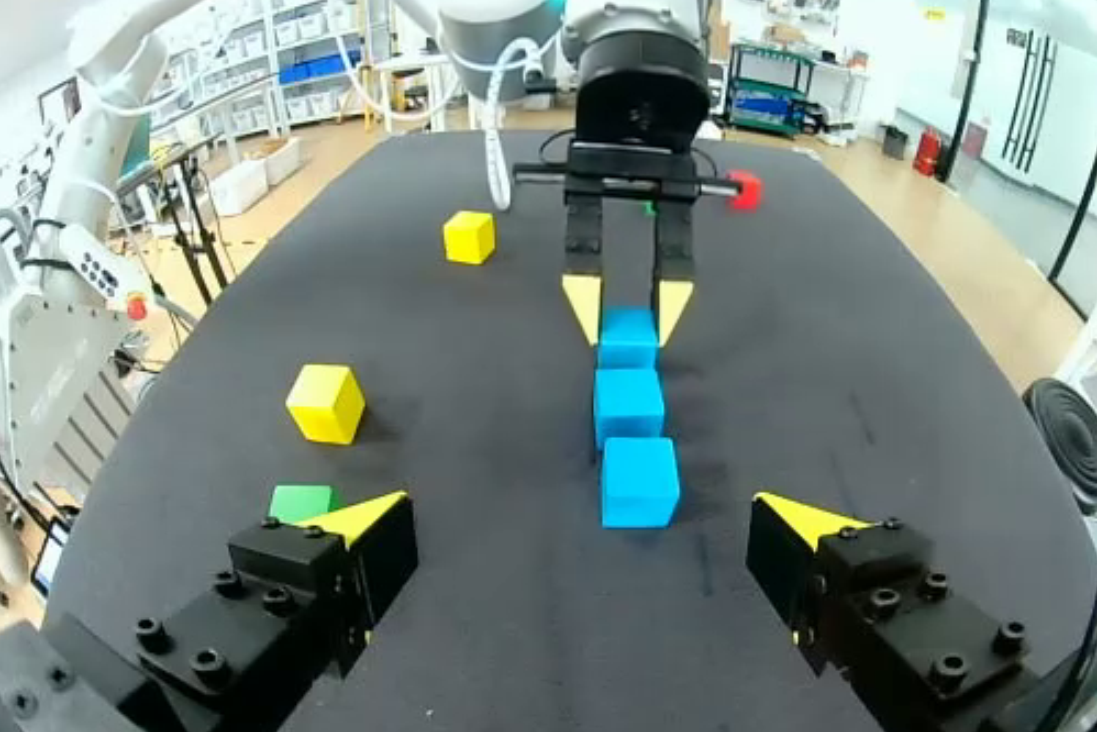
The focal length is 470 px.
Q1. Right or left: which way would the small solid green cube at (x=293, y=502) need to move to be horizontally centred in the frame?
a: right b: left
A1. a

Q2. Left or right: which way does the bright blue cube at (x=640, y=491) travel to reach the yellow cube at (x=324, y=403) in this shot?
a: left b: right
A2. a

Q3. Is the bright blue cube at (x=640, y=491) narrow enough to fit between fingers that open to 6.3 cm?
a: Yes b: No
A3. a

